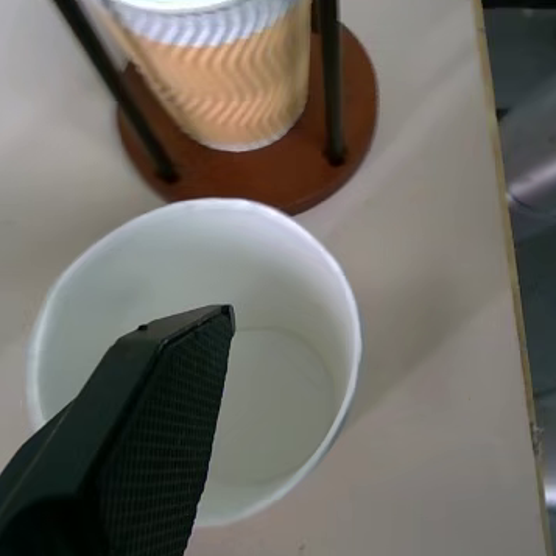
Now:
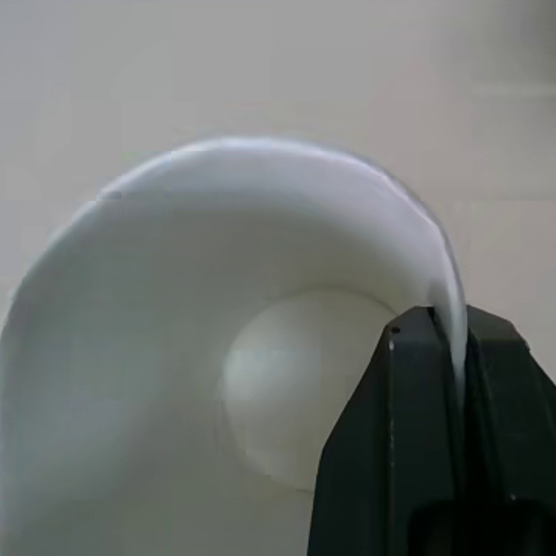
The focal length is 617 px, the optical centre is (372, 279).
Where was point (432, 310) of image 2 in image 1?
on the gripper
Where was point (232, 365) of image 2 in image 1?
out of view
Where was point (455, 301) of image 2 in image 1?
moved
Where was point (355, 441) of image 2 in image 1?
on the gripper
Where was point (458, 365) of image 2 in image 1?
on the gripper
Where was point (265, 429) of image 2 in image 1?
out of view
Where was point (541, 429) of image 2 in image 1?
on the gripper
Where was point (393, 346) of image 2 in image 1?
on the gripper
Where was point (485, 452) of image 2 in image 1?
on the gripper
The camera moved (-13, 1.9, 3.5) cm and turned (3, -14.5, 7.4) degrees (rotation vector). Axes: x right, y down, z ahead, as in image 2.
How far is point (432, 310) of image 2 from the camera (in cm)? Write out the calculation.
Same point in image 1: it moves with the camera, so can't triangulate
Depth by eye ≈ 8.4 cm
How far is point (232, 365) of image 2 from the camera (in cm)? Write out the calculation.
Same point in image 1: out of view, so can't triangulate
Depth by eye ≈ 14.5 cm
